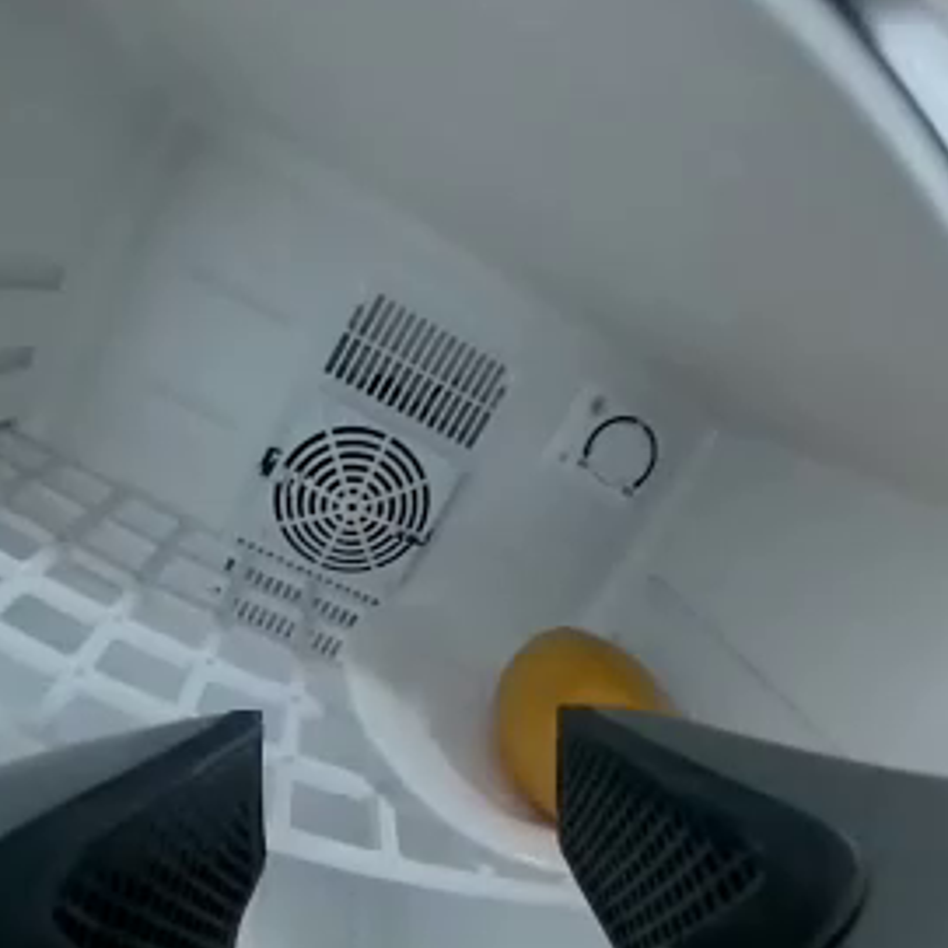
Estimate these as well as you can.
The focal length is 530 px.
Jaw opening for the fan grille at pixel [351, 498] in metres? -> approximately 0.080m
i need the depth for the fan grille at pixel [351, 498]
Measure in metres. -> approximately 0.262m
